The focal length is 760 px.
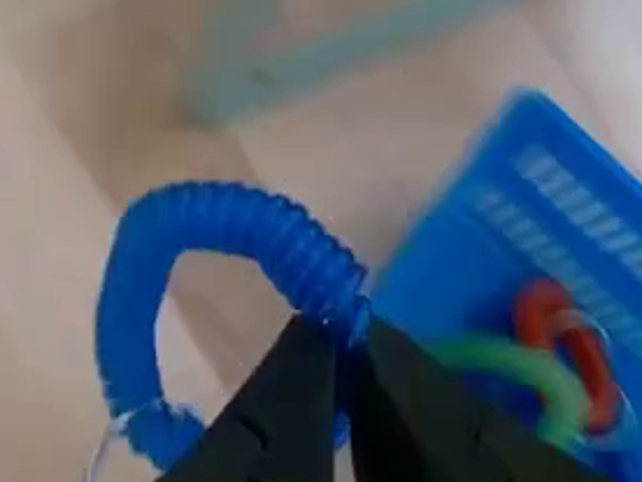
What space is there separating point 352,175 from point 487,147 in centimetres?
6.1

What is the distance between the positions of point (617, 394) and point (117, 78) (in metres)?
0.19

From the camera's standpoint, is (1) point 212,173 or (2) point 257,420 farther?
(1) point 212,173

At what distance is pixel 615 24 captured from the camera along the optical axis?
33.0 centimetres

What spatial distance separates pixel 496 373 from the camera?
235mm

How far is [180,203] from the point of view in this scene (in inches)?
4.23

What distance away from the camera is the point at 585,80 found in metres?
0.31

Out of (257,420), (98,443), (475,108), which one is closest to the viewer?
(257,420)

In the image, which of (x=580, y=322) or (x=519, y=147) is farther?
(x=580, y=322)

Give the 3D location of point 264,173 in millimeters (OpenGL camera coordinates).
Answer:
(-19, 22, -249)

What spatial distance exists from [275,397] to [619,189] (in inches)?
7.14

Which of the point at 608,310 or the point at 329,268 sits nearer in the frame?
the point at 329,268

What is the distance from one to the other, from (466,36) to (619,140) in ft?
0.25

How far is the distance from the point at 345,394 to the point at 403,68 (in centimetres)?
20.7

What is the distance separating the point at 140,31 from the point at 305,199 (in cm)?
7.8

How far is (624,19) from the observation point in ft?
1.09

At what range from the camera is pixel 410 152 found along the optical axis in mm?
273

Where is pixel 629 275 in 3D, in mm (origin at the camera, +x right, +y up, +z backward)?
(100, -11, -252)

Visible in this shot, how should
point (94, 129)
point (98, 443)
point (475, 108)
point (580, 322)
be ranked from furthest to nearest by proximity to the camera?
point (475, 108) → point (580, 322) → point (94, 129) → point (98, 443)

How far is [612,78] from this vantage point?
32.0 centimetres

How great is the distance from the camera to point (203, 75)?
249 mm

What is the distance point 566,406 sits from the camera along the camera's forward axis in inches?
8.72

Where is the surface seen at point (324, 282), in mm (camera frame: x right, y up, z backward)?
(0, -5, -97)
